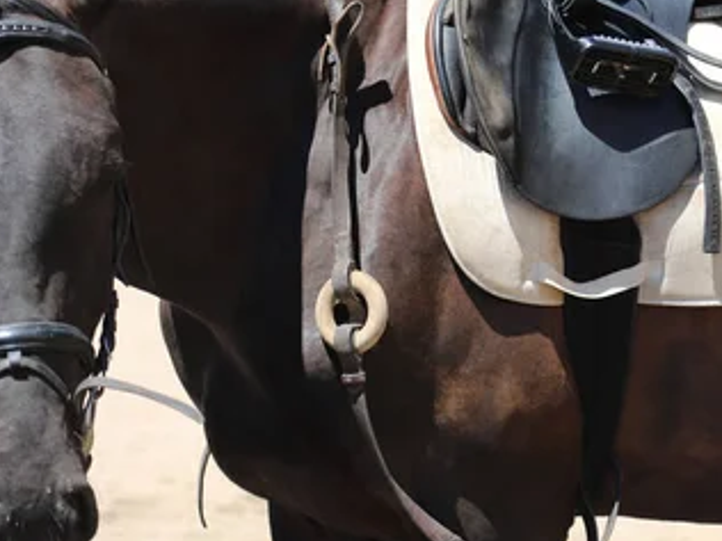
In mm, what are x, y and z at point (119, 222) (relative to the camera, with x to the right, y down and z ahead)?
(-342, -68, 2516)

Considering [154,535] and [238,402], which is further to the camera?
[154,535]

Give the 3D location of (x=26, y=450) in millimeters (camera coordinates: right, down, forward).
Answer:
(-429, 231, 2291)

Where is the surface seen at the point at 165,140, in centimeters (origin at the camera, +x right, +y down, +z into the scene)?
(-31, -21, 279)

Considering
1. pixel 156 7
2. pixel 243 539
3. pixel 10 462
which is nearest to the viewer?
pixel 10 462

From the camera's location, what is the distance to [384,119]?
111 inches

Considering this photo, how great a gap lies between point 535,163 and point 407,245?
0.78ft

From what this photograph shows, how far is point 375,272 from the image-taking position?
2.75m

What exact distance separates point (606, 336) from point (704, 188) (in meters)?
0.29

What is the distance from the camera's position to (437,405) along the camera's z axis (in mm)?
2755

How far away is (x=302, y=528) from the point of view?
310cm

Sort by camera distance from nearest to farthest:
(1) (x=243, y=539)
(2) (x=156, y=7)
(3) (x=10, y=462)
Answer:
(3) (x=10, y=462) < (2) (x=156, y=7) < (1) (x=243, y=539)

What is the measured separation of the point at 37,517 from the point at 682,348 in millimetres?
1109

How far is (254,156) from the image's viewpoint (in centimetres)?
285

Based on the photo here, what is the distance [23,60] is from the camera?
95.0 inches

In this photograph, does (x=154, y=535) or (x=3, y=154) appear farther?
(x=154, y=535)

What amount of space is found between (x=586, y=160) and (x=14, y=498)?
102 cm

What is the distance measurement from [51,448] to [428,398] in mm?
673

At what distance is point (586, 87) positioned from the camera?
9.15 ft

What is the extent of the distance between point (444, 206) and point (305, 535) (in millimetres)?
707

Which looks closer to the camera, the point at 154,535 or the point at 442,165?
the point at 442,165

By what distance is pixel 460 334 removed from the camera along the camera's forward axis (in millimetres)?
2750

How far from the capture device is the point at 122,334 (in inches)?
388
